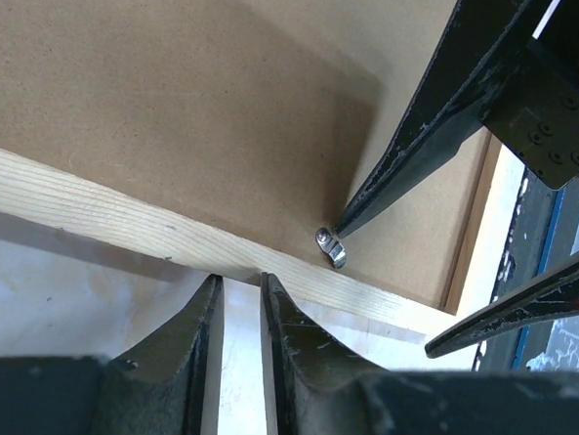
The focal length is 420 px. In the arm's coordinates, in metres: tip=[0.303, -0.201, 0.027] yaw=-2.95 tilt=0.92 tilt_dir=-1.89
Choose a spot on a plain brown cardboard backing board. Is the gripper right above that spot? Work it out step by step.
Plain brown cardboard backing board: pixel (215, 103)
Spot straight below the gripper: (241, 285)
Offset right in the picture ≈ -0.007 m
Offset up in the picture ≈ 0.064 m
Picture right, in the arm's axes = (cos(yaw), sin(yaw)) = (cos(-2.95), sin(-2.95)) = (-0.982, -0.190)
Picture up, in the arm's axes = (-sin(yaw), cos(yaw)) = (0.190, -0.982)
Move = offset right · picture right + offset up · picture up = -0.007 · (-0.982, -0.190) + 0.064 · (0.190, -0.982) = (0.019, -0.062) m
Goal = tip + move = (0.303, -0.201) + (0.019, -0.062) = (0.322, -0.263) m
Distance to move = √(0.019² + (-0.062)²) = 0.065 m
Lined up (within 0.02 m)? 0.065 ≥ 0.02, so no
